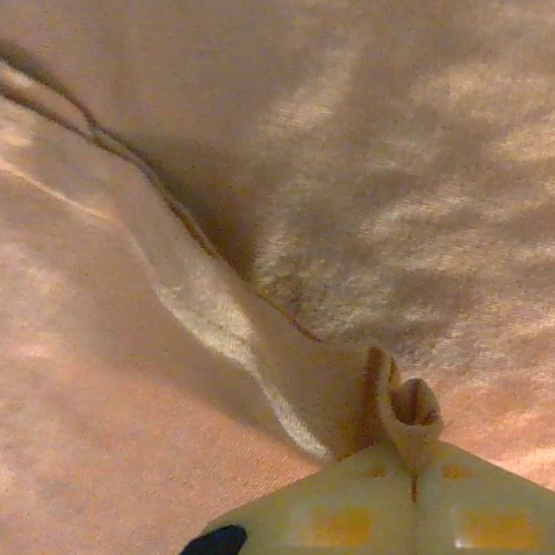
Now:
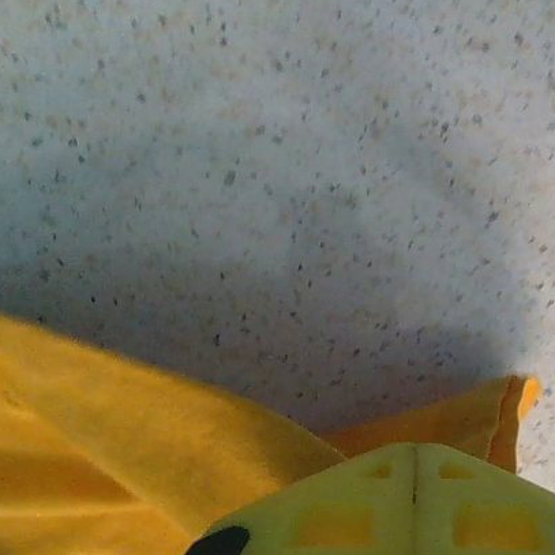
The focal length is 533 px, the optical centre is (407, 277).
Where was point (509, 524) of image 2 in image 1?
on the gripper
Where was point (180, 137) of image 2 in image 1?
out of view
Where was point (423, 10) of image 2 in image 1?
out of view
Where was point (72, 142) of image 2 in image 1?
out of view
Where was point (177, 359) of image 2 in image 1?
out of view
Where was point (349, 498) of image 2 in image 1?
on the gripper
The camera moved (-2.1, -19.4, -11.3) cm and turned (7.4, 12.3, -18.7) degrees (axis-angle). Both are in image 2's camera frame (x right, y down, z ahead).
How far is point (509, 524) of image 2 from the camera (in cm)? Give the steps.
In image 1: it moves with the camera, so can't triangulate
Depth ≈ 7.1 cm
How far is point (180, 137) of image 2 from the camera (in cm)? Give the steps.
In image 1: out of view, so can't triangulate
Depth ≈ 17.9 cm
